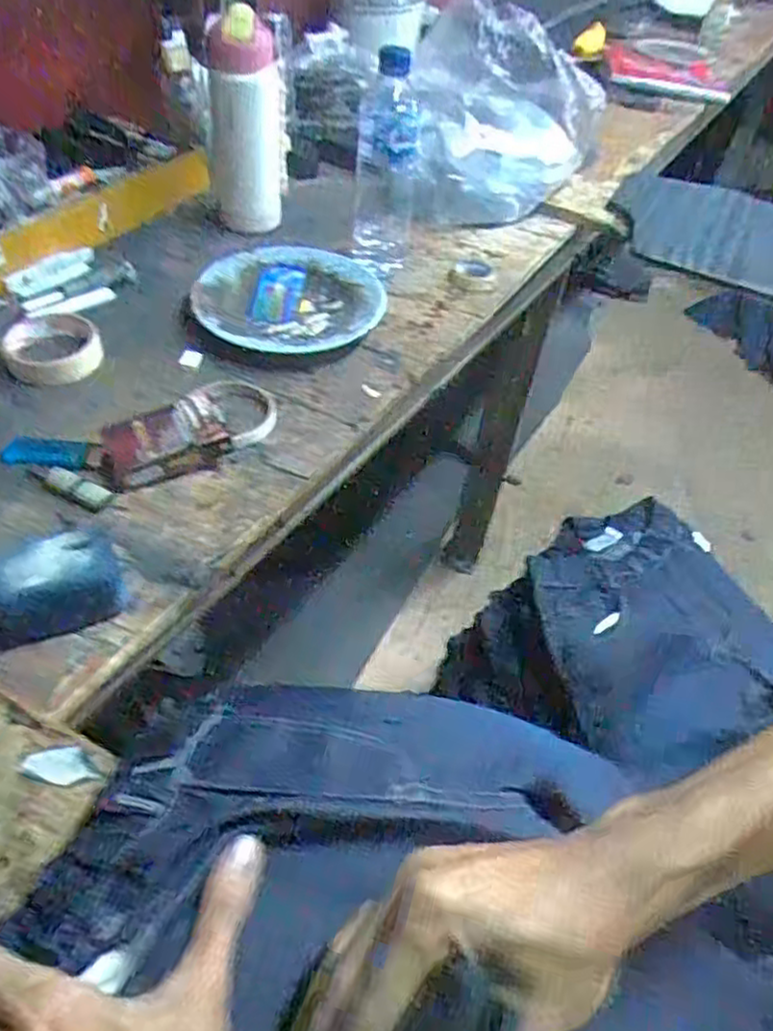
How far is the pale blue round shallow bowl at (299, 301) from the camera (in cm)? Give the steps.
Endpoints: (187, 301), (387, 301)
Physical size ≈ 21.5 cm
Size in pixels = 387 - 187 = 200 px
Focal length ≈ 720 px
Depth = focal length × physical size / size in pixels = 720 × 21.5 / 200 = 77.4 cm
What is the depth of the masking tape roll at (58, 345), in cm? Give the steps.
Endpoints: (0, 350), (104, 350)
Physical size ≈ 10.0 cm
Size in pixels = 104 - 0 = 104 px
Depth = focal length × physical size / size in pixels = 720 × 10.0 / 104 = 69.2 cm
